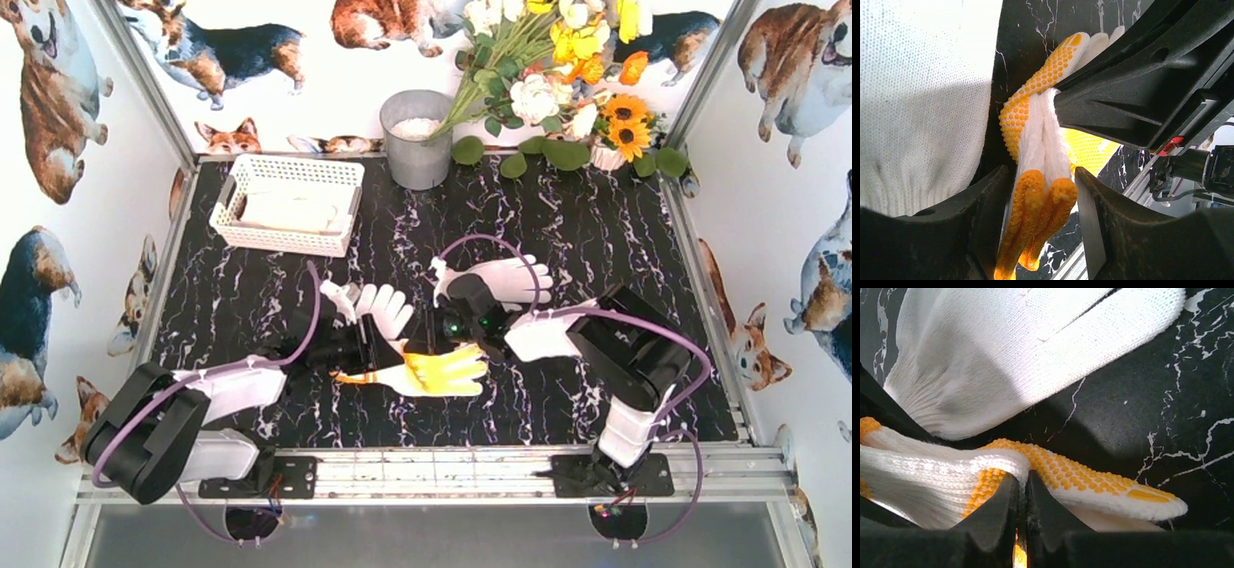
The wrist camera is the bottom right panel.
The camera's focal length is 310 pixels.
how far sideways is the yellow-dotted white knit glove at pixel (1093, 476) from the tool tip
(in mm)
right by 28
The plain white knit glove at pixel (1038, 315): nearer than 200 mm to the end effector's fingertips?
yep
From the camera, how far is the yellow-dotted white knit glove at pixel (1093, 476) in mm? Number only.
127
